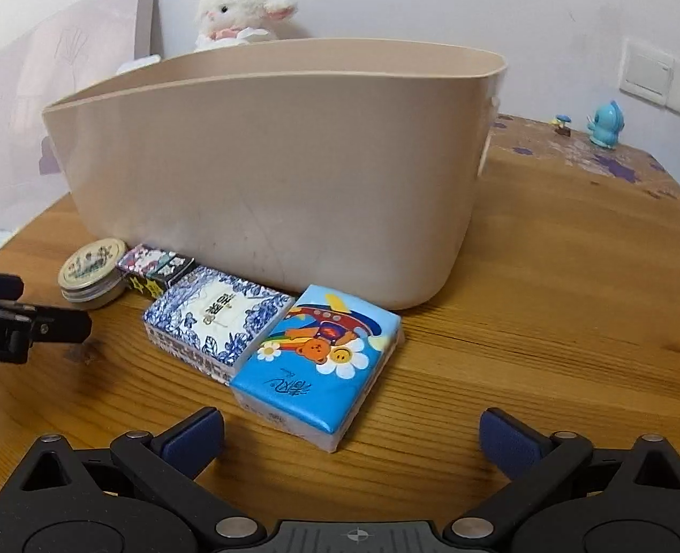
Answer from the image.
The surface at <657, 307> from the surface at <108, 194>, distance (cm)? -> Approximately 36.1 cm.
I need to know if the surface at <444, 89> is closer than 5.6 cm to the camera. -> No.
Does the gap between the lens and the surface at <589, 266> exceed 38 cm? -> No.
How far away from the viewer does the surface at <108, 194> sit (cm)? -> Approximately 21.6 cm.
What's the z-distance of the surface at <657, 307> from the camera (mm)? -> Approximately 204 mm.
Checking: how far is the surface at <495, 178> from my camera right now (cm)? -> Approximately 34.9 cm.
